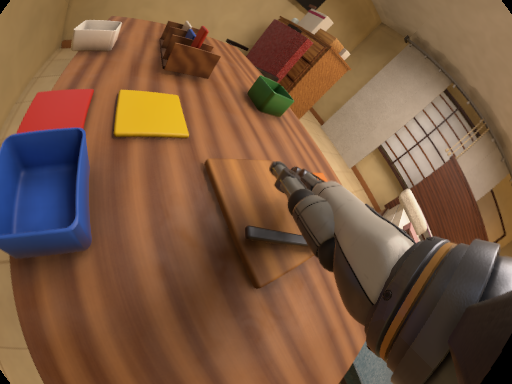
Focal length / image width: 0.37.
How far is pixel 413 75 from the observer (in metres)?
2.047

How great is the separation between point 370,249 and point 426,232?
2611 mm

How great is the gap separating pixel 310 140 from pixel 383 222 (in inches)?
17.76

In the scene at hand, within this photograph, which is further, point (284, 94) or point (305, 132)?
point (305, 132)

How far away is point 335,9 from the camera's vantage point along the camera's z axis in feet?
6.536

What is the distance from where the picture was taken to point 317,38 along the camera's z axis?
149.3cm

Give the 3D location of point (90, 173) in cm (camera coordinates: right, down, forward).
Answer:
(-16.2, -1.8, 13.3)

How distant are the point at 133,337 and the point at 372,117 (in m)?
3.866

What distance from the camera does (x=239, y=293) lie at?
16.4 cm

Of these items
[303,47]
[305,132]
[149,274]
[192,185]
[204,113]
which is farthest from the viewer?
[303,47]

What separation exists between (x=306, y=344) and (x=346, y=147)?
375.4 centimetres

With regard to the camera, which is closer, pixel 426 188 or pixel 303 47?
pixel 303 47

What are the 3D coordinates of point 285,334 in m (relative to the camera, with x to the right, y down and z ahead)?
(0.032, 0.155, 0.161)

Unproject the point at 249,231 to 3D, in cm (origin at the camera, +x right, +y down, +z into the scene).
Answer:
(-0.6, 3.7, 17.5)

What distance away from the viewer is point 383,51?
2519 mm

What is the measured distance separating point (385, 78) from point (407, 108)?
72.1cm

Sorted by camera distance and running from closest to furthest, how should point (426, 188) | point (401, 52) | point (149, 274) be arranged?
point (149, 274) → point (426, 188) → point (401, 52)

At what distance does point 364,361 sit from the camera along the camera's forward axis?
53.9 centimetres

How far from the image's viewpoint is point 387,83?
97.29 inches

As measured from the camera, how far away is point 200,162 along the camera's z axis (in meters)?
0.225

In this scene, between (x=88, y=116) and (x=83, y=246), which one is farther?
(x=88, y=116)

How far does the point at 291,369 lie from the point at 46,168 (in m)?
0.325

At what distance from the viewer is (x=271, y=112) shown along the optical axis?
1.362ft
